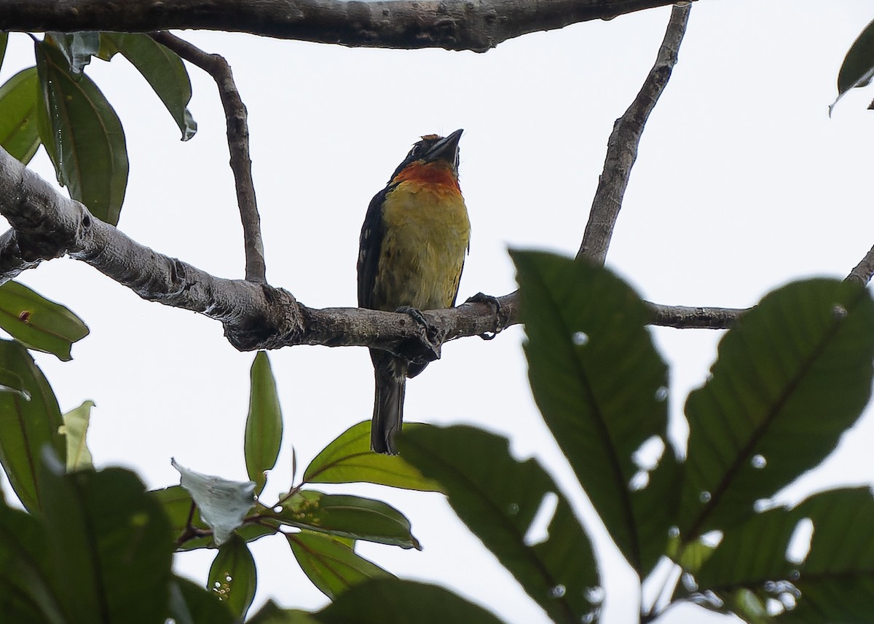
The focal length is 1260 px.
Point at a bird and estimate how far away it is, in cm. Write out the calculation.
Location: (410, 263)
Opposite edges: (379, 452), (433, 135)
Size in pixels = sqrt((433 - 379)^2 + (452 - 135)^2) = 322 px
Real size: about 17.0 cm
Depth = focal length * real size / size in pixels = 1260 * 17.0 / 322 = 66.5 cm
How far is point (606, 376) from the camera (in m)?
0.28
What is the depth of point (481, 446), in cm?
28.4
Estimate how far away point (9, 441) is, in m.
0.36
